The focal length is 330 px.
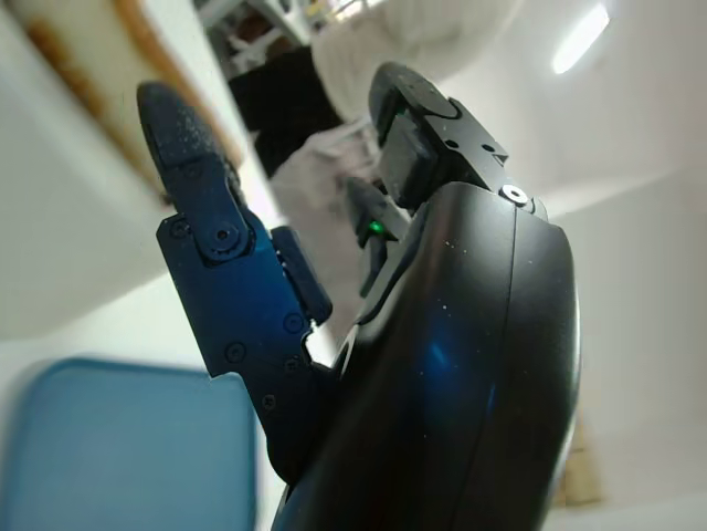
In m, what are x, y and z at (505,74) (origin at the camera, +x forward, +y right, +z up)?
(2.917, 1.446, 1.636)

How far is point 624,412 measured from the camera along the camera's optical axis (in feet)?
8.56

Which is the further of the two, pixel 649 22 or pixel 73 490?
pixel 649 22

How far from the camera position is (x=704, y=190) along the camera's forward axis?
219.8 cm

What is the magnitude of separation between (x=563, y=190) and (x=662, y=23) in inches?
48.95

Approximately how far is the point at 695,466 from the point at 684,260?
154.6 cm

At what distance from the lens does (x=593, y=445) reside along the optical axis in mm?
2697

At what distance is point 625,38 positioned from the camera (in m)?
2.28

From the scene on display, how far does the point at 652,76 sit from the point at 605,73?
30.3cm

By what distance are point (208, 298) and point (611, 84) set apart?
3395 millimetres

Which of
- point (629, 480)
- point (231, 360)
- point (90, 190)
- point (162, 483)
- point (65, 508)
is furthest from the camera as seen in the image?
point (629, 480)

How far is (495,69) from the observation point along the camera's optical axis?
295.1 centimetres

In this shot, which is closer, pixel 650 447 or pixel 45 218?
pixel 45 218

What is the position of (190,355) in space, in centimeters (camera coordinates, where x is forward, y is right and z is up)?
(32.5, -14.8, -9.4)

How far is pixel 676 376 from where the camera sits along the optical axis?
2.42 metres

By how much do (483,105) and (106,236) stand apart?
354.3 cm

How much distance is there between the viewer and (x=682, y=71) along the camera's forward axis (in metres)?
2.09

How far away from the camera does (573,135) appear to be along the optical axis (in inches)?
105.78

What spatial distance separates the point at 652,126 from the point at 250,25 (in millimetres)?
2853

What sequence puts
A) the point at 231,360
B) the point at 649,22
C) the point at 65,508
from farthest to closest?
the point at 649,22
the point at 65,508
the point at 231,360

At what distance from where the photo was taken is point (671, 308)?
2.43m

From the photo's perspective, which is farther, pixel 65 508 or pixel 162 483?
pixel 162 483

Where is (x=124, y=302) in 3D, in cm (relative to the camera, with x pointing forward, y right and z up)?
(28.7, -18.8, -3.7)
